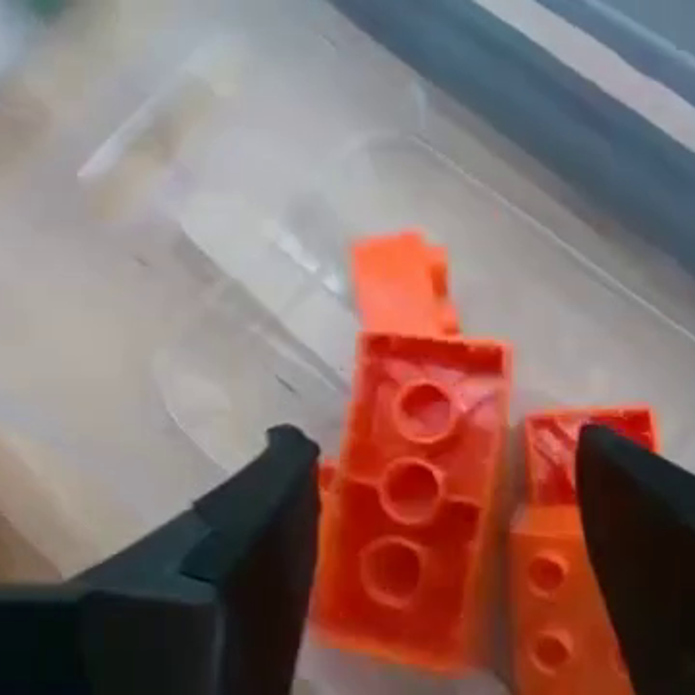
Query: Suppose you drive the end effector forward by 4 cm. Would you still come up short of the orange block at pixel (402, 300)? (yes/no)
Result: yes
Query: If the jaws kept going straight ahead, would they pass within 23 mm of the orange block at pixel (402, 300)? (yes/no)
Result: yes
